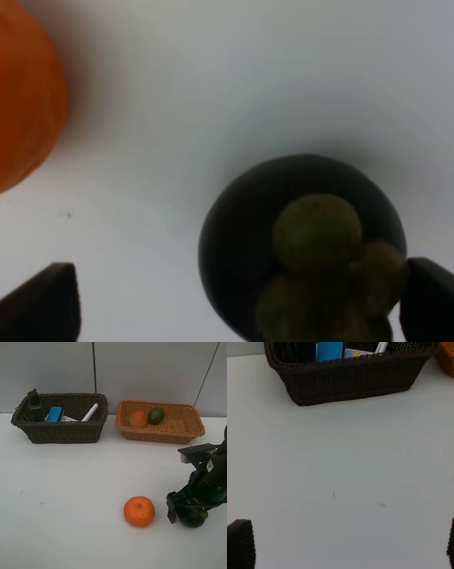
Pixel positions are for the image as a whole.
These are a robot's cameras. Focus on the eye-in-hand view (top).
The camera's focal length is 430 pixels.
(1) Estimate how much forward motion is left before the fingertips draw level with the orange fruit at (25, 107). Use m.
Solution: In the gripper's forward direction, the gap from the tips to the orange fruit at (25, 107) measures 0.017 m.
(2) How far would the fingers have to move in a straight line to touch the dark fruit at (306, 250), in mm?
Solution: The distance separating the dark fruit at (306, 250) from the fingertips is 21 mm.
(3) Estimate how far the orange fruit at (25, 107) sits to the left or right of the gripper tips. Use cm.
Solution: In the left-right direction, the orange fruit at (25, 107) is displaced from the claw by 5.6 cm to the left.
